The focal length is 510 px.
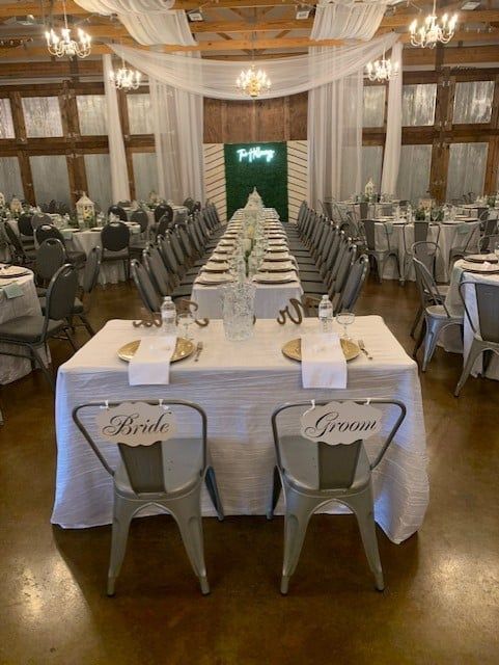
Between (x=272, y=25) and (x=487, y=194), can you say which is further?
(x=487, y=194)

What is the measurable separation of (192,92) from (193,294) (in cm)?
778

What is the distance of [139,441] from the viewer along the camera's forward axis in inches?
66.9

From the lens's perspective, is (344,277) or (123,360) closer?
(123,360)

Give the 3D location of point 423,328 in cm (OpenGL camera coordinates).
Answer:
(156, 3, -458)

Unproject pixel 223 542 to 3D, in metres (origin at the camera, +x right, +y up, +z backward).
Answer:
(-0.11, -0.92, -2.23)

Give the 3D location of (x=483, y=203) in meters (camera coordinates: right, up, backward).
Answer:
(4.33, 2.38, -9.44)

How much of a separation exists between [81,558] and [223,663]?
80 cm

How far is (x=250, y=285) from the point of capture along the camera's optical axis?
2.61 metres

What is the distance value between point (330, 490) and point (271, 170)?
10738 millimetres

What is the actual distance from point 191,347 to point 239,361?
24cm

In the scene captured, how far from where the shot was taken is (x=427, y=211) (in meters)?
7.07

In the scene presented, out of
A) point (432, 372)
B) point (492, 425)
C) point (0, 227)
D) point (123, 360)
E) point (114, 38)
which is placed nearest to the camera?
point (123, 360)

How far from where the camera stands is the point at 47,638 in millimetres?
1801

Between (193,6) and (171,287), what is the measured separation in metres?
4.93

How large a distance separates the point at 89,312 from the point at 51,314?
2.29 meters

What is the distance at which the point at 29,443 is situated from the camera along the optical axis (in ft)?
10.2

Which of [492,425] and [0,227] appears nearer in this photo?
[492,425]

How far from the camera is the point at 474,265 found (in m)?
4.04

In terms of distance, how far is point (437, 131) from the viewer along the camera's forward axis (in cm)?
1102

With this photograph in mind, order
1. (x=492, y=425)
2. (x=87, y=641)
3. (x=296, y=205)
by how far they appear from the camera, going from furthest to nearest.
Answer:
(x=296, y=205) → (x=492, y=425) → (x=87, y=641)

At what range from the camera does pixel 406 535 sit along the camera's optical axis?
220cm

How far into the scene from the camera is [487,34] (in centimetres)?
973
